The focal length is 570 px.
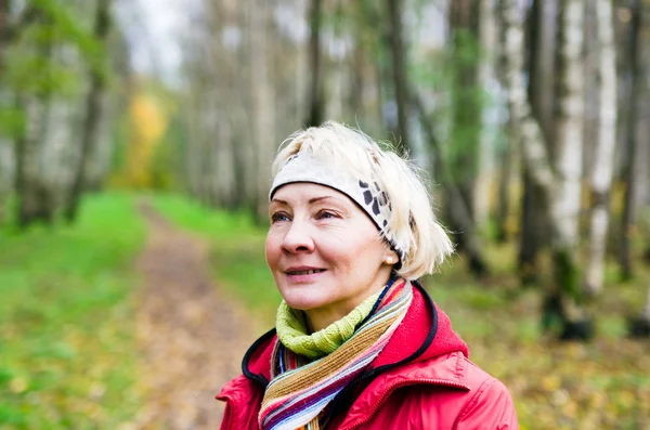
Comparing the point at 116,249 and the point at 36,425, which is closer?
the point at 36,425

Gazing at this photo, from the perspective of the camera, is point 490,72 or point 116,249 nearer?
point 490,72

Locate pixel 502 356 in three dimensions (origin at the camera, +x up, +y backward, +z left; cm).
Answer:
(-182, -730, -228)

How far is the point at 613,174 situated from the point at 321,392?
63.9 ft

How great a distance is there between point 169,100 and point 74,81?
124 ft

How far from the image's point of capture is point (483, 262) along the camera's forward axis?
12562 mm

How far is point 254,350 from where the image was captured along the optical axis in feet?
6.88

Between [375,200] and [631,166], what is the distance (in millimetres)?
12651

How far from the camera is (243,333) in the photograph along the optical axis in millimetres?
9102

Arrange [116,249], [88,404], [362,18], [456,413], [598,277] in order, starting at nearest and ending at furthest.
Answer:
[456,413], [88,404], [598,277], [362,18], [116,249]

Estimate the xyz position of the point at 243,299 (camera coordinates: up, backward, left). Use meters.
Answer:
(-1.68, -11.27, 1.62)

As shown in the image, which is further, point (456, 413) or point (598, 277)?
point (598, 277)

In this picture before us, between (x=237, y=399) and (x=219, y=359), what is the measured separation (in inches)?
242

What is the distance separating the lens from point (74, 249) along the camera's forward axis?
1498 cm

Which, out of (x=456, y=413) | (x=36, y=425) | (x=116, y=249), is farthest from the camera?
(x=116, y=249)

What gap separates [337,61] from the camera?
49.8 feet

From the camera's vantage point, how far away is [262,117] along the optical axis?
74.4 ft

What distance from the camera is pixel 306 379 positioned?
172 cm

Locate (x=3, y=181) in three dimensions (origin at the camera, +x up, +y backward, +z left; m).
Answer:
(1.80, -30.52, 17.25)

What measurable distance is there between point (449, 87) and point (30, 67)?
29.0 ft

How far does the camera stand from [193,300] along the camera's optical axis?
37.7ft

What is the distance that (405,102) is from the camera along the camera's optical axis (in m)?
9.31

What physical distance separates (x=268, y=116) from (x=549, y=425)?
1918cm
